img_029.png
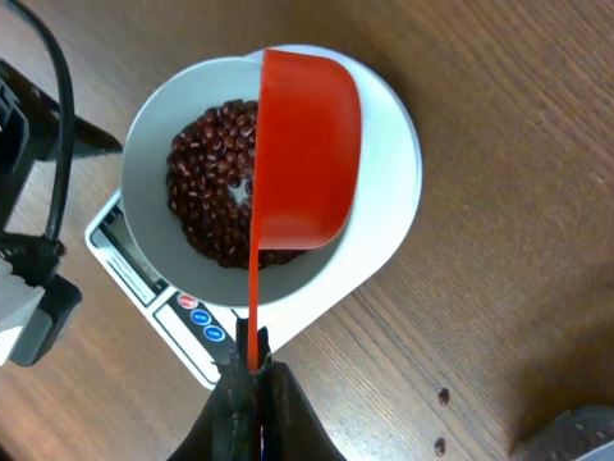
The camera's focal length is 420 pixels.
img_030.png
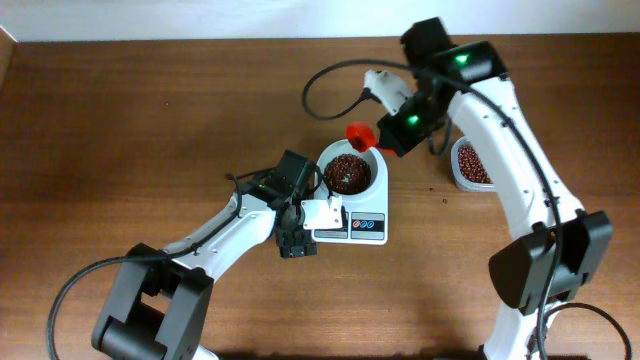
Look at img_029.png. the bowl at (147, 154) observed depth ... 21.5 centimeters
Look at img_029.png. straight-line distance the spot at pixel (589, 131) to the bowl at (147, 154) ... 24.9 centimeters
